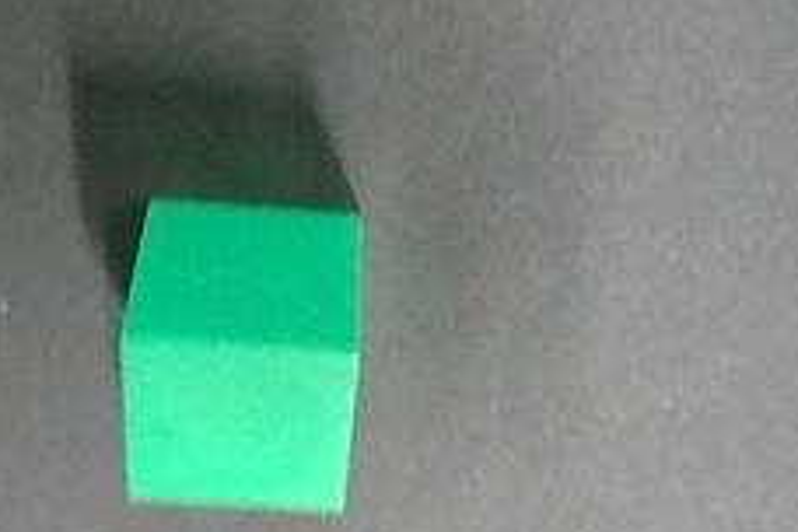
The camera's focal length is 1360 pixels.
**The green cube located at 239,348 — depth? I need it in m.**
I'd say 0.20 m.

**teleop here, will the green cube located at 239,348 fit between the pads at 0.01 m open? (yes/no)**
no

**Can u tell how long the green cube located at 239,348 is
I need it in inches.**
Roughly 2 in.

